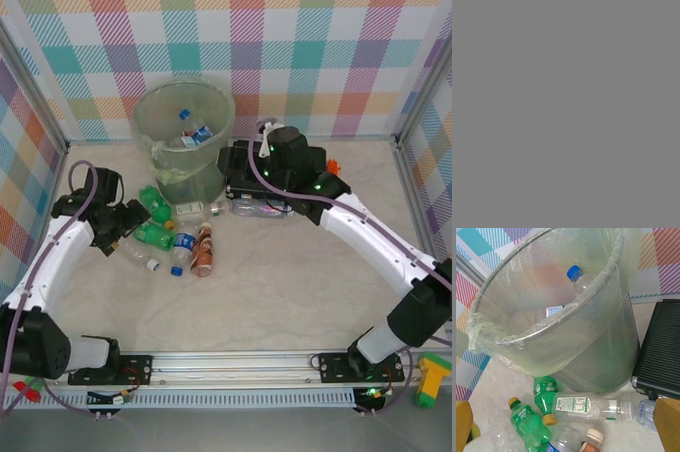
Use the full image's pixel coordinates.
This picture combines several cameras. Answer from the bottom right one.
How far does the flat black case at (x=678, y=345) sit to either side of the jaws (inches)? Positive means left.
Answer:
-8
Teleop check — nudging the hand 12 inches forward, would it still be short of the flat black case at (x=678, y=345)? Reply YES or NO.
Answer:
NO.
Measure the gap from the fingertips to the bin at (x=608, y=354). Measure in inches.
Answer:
8
